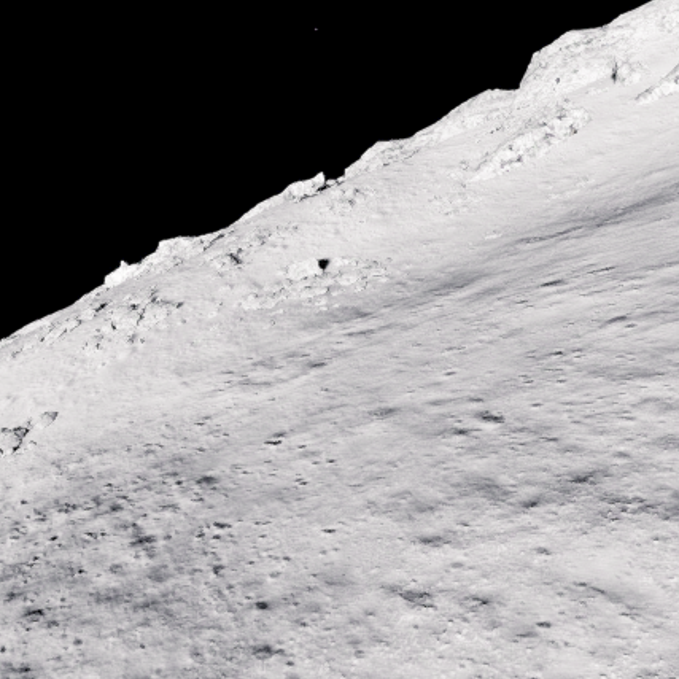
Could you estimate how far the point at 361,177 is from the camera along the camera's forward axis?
55.7 metres

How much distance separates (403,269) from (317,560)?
25.8 meters

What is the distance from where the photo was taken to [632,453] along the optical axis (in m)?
10.8

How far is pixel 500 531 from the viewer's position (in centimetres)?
1033

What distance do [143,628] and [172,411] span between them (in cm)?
1643

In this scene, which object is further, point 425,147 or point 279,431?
point 425,147

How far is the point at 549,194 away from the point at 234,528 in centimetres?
3364

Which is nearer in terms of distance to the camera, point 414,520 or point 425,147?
point 414,520

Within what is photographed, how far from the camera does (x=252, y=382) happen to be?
26405 millimetres

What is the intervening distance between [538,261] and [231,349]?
1883 centimetres

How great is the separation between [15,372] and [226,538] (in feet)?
121

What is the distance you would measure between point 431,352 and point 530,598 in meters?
12.4

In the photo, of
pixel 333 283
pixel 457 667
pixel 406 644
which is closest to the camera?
pixel 457 667

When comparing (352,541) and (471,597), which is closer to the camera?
(471,597)

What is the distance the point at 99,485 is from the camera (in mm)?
21891

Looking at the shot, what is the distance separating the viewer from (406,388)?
18.2 m

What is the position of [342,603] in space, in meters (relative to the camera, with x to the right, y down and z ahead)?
(0.09, 5.52, 10.29)

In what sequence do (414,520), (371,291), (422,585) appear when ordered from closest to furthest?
(422,585)
(414,520)
(371,291)

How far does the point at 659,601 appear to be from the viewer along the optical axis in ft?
24.8

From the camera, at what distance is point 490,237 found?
34.5 m

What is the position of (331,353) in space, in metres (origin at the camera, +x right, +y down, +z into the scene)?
(-0.29, 0.76, 25.50)

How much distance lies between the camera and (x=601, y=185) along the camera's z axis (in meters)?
35.4

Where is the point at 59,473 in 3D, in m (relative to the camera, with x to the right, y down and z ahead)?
(-13.39, 6.56, 25.96)
